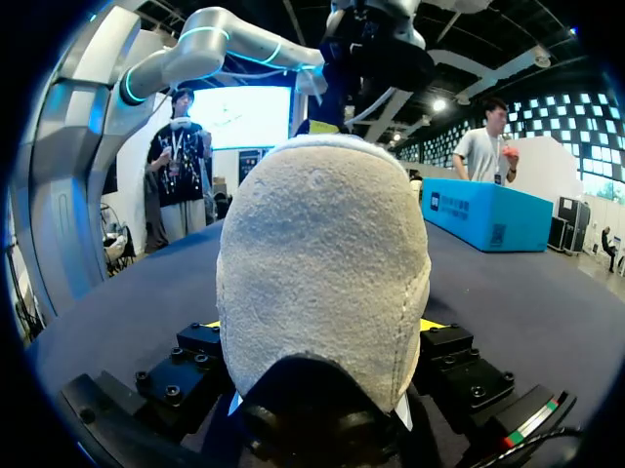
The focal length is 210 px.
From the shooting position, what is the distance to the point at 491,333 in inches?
4.96

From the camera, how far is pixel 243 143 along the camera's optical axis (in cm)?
164.9

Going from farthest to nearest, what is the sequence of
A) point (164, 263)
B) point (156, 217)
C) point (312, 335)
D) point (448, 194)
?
point (156, 217)
point (448, 194)
point (164, 263)
point (312, 335)

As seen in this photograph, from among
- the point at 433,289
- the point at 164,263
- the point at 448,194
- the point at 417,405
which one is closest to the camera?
the point at 417,405

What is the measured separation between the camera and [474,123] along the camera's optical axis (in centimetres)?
434.7

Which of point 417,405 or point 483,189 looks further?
point 483,189

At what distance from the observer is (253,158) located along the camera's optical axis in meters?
3.806

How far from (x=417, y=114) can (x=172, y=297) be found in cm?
747.3

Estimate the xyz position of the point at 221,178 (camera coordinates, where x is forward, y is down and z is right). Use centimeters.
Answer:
(328.9, -111.4, -191.7)

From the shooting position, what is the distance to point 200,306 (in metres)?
0.167

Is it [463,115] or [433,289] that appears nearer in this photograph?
[433,289]

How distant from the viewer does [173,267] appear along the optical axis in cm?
23.8

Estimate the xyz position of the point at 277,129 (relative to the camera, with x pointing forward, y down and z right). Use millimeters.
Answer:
(1663, -1022, -446)

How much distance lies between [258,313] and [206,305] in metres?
0.165

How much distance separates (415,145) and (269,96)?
6094mm

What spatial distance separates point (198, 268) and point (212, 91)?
205.8 centimetres

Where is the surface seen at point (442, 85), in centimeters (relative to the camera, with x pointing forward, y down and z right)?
(371.9, -421.7, 317.5)

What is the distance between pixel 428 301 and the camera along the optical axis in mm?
191

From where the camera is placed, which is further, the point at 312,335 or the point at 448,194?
the point at 448,194

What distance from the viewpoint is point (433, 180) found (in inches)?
22.10

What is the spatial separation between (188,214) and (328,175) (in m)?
1.526

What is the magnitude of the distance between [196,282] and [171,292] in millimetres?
37

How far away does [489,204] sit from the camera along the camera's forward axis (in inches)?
12.21
